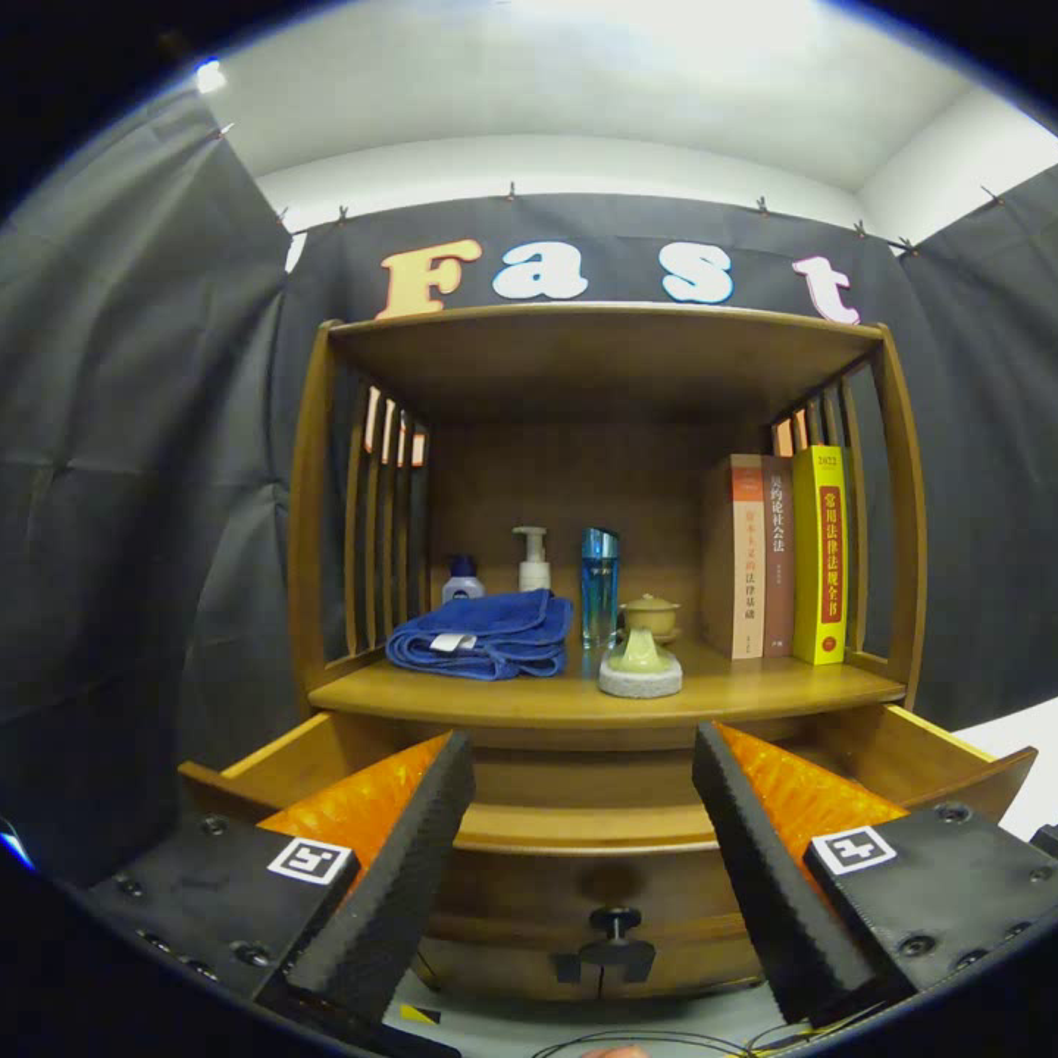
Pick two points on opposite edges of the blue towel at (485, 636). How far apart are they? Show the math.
Real size ≈ 20.8 cm
Edge pixels: (387, 643), (566, 631)
Size in the image = √((566 - 387)² + (643 - 631)²) = 179 px
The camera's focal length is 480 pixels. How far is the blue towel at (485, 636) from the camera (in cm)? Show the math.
Distance from the camera = focal length · real size / size in the image = 480 · 20.8 / 179 = 55.8 cm
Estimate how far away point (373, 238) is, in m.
1.151
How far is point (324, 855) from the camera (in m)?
0.064
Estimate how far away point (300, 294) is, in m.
1.096
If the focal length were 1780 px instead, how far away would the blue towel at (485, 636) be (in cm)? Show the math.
Distance from the camera = focal length · real size / size in the image = 1780 · 20.8 / 179 = 206.8 cm
